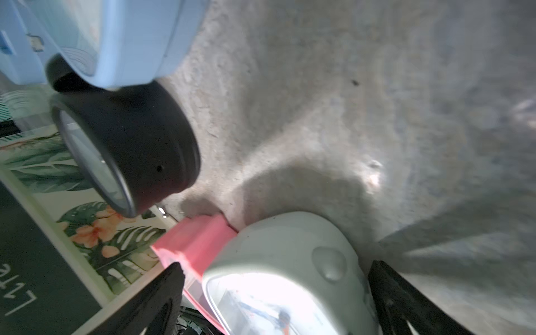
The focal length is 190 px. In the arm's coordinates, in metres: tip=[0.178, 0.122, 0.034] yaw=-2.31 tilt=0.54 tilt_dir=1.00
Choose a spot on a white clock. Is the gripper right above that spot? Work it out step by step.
White clock: pixel (290, 261)
Where the gripper would land: (274, 272)
Gap right in the picture: about 0.010 m
Gap up in the picture: about 0.022 m
Picture right, in the arm's axes = (cos(yaw), sin(yaw)) = (cos(-2.31), sin(-2.31)) = (-0.674, -0.739)
Picture up, in the arm's axes = (-sin(yaw), cos(yaw)) = (0.739, -0.674)
Move = gap right * picture right + gap up * picture up = 0.010 * (-0.674, -0.739) + 0.022 * (0.739, -0.674) = (0.010, -0.022) m
Goal = tip + move = (0.178, 0.122) + (0.010, -0.022) = (0.188, 0.100) m
Length of the move = sqrt(0.010^2 + (-0.022)^2) = 0.024 m
Lined up (within 0.02 m)? 0.024 >= 0.02, so no
